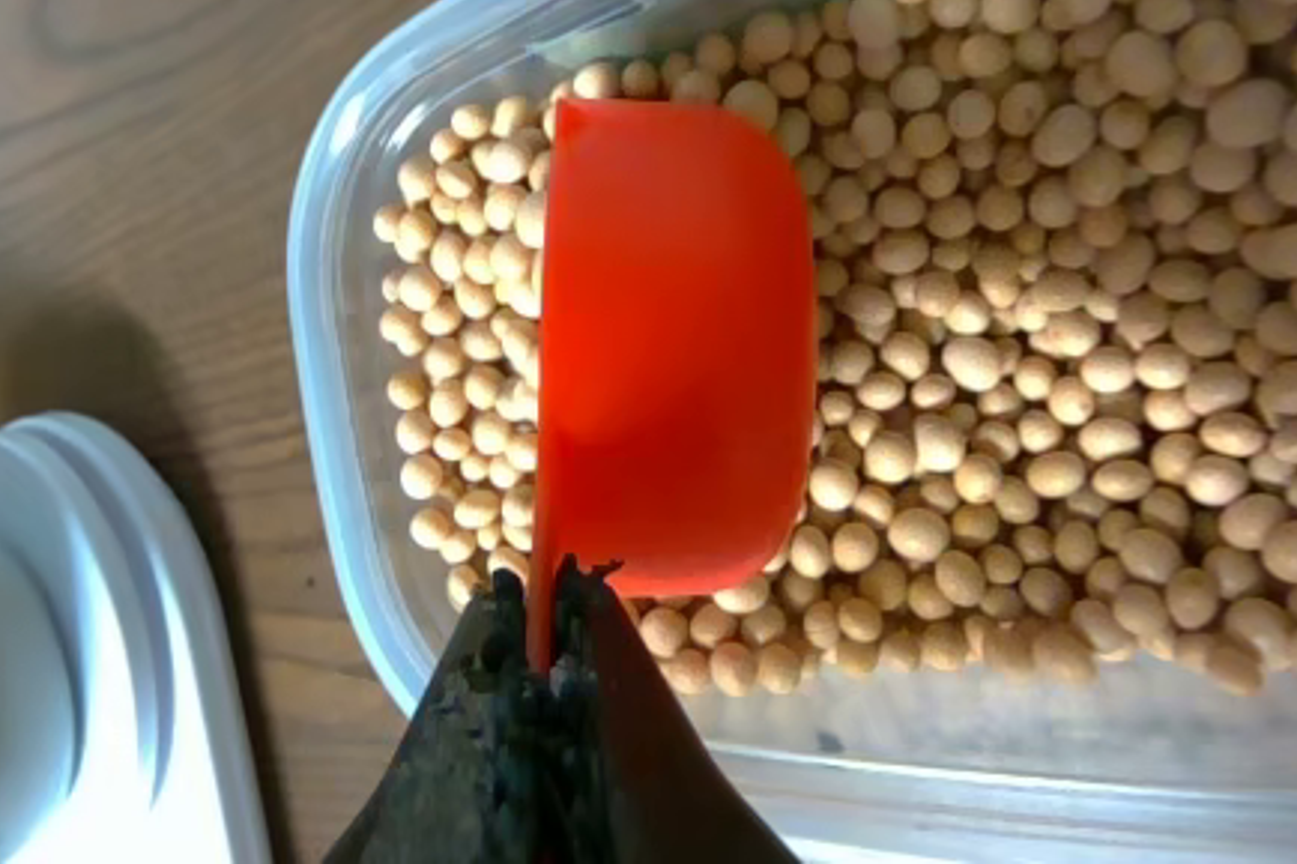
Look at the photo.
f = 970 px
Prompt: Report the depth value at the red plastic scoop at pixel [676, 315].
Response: 109mm.

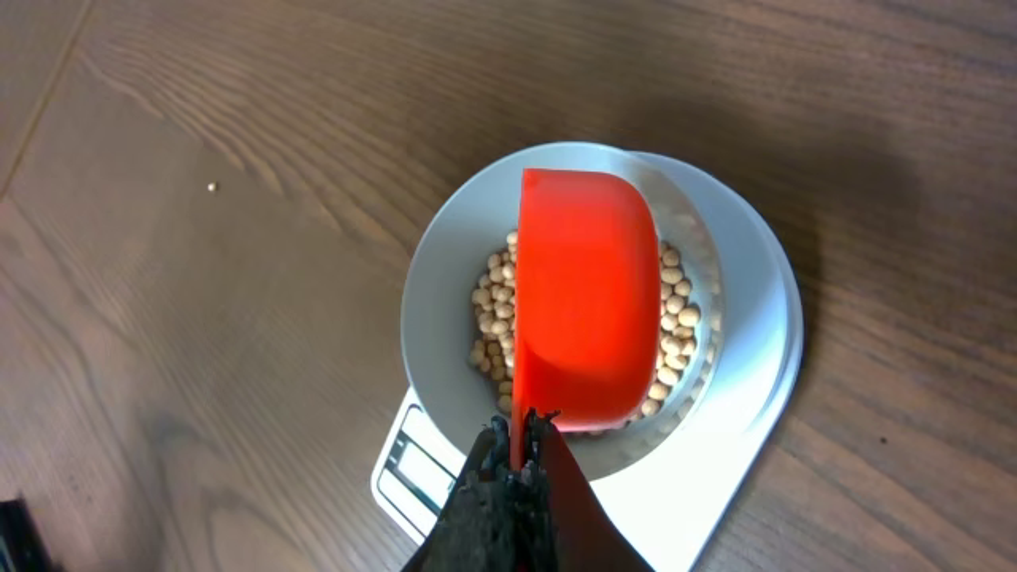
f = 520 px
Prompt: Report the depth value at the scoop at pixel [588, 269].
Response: 115mm.

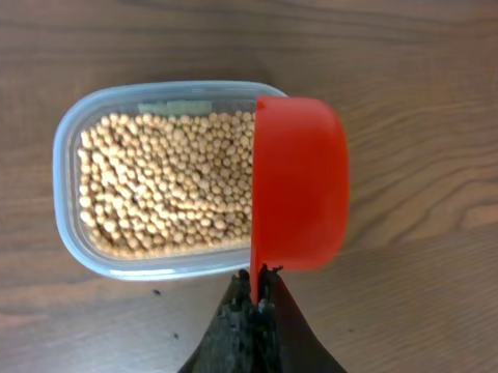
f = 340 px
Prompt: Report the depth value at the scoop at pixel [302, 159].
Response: 95mm.

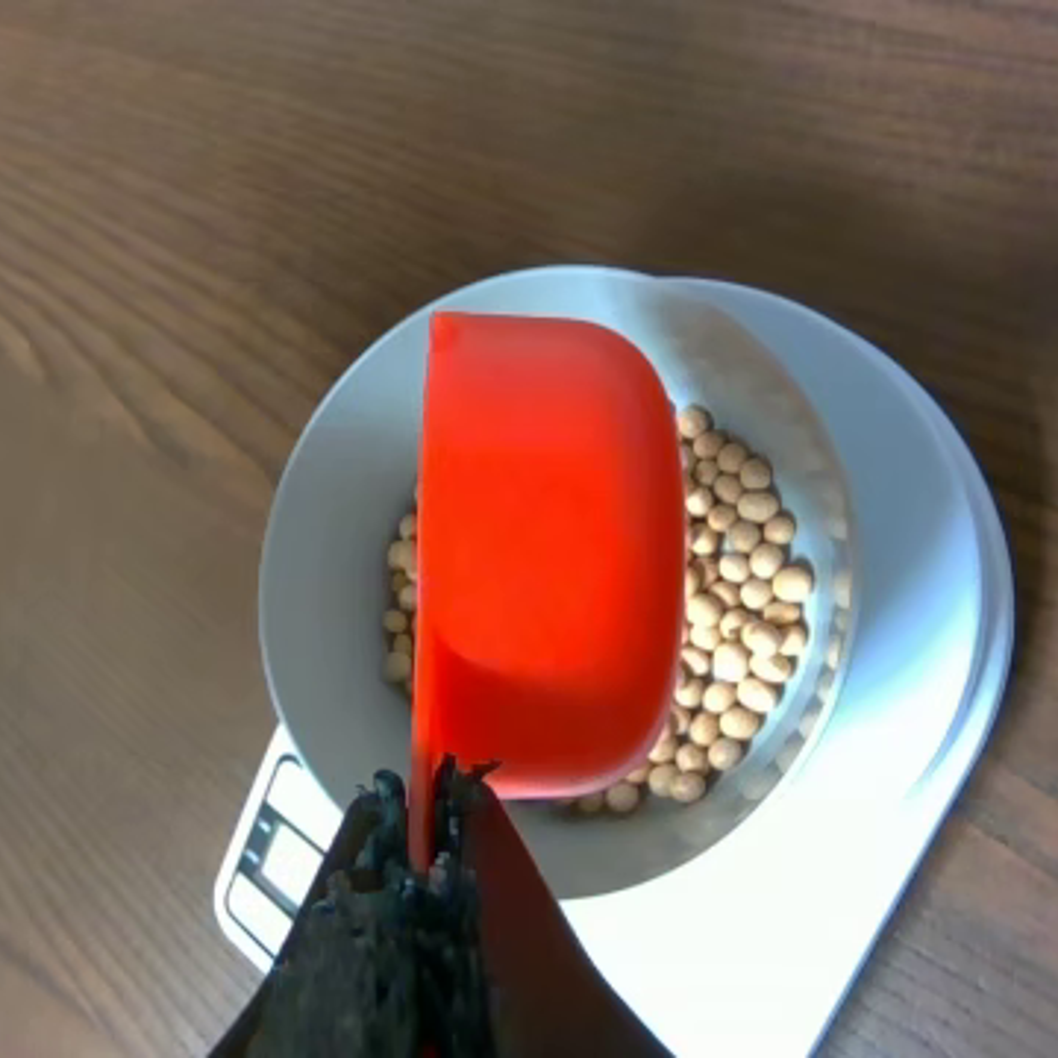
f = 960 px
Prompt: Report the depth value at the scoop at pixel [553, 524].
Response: 114mm.

